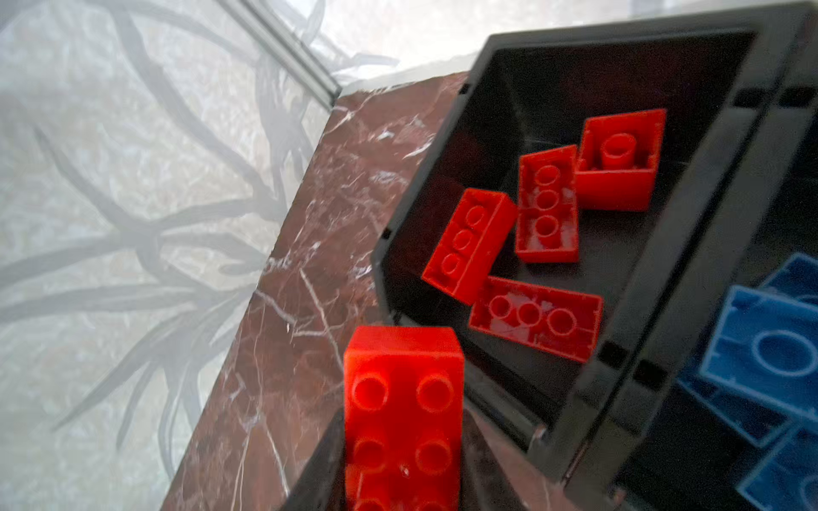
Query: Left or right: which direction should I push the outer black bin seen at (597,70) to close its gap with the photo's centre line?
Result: Left.
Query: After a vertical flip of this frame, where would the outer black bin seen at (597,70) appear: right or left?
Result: Right.
